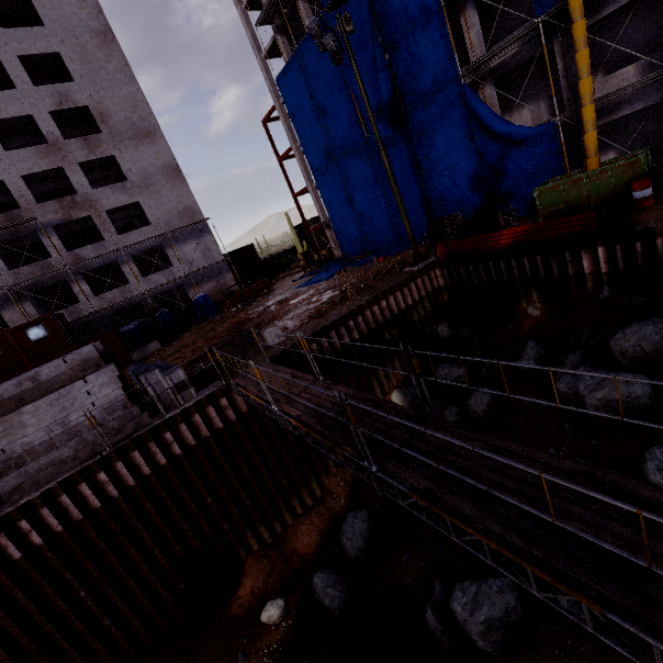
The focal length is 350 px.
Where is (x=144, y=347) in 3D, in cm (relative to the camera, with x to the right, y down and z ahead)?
(-1343, 110, 2553)

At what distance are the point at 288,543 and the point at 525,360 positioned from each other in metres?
11.1

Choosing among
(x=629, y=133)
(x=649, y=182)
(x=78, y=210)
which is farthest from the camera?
(x=78, y=210)

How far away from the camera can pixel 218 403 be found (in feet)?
40.8

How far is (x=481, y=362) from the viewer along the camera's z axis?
15.0m

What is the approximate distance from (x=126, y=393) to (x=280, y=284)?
24371 millimetres

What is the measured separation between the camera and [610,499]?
2351 millimetres

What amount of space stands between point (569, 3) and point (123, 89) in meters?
33.2

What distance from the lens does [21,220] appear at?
1031 inches

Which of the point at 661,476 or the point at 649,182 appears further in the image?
the point at 649,182

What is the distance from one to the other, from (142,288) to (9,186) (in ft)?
37.4

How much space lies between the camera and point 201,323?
31.5 meters

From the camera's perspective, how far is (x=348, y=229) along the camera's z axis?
31268 mm

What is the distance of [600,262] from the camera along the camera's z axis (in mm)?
11558

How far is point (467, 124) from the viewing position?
18.8 m

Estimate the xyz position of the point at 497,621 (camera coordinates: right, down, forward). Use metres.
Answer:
(3.39, 5.90, 7.15)

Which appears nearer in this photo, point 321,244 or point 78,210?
point 78,210

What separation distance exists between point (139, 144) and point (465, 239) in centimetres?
3048

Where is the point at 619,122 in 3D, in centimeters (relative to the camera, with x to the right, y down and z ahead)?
(1539, -1119, 1833)

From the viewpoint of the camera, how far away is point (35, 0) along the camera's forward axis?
89.4ft

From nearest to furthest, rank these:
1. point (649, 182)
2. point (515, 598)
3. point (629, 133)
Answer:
point (515, 598)
point (649, 182)
point (629, 133)

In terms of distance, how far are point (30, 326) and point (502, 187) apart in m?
28.9

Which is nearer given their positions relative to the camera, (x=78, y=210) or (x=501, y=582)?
(x=501, y=582)
